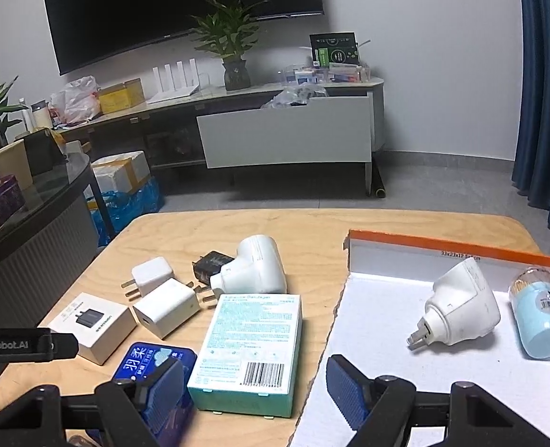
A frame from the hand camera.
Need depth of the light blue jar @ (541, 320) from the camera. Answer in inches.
8.1 inches.
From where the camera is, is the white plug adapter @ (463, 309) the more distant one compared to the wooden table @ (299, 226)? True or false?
False.
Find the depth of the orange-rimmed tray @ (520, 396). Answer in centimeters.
19.2 centimeters.
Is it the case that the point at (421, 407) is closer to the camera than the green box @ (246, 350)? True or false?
True.
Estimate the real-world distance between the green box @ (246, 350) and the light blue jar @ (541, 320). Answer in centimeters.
22.8 centimeters.
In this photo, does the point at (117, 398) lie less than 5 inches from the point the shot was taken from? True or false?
True.
